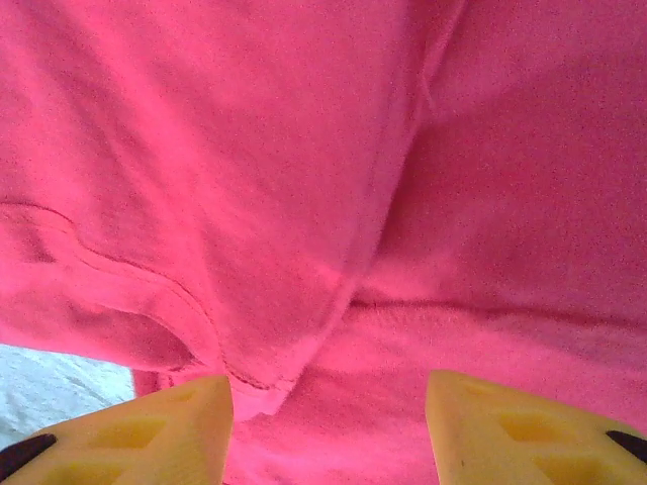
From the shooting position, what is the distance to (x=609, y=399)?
119 mm

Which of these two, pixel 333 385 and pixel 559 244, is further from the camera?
pixel 333 385

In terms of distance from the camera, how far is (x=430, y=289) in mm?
127

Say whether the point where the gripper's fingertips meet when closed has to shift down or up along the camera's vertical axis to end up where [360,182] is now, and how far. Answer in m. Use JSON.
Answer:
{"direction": "up", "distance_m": 0.054}

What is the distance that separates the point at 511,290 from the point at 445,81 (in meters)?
0.064

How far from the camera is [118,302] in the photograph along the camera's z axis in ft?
0.564

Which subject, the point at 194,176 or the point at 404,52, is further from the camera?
the point at 194,176

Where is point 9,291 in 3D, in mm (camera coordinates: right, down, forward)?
(-150, 23, 186)

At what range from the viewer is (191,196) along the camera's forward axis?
0.485 feet

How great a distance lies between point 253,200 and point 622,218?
0.361 ft

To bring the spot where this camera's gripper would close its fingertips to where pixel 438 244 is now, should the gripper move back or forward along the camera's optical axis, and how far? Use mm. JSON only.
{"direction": "forward", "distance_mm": 28}

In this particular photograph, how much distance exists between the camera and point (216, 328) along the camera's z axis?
0.162m

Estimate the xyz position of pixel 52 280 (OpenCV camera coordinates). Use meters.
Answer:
(-0.125, 0.017, 0.179)

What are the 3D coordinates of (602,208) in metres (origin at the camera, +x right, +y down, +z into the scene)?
(0.073, -0.009, 0.104)

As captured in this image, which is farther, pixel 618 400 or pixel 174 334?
pixel 174 334

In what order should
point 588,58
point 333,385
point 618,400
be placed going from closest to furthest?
point 588,58
point 618,400
point 333,385

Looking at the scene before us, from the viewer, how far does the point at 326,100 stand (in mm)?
120

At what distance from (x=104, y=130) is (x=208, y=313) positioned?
82 millimetres

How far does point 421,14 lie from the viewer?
0.339 ft

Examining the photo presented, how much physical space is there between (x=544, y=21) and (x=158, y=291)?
0.161 metres

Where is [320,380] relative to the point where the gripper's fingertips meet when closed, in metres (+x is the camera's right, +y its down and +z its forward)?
(-0.003, 0.019, 0.061)

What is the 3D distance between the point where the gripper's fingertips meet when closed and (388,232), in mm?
54

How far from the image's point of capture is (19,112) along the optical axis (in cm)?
15.8

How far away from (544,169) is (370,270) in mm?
59

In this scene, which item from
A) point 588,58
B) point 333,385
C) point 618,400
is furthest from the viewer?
point 333,385

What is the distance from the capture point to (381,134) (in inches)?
4.60

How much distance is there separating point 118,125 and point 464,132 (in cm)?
12.4
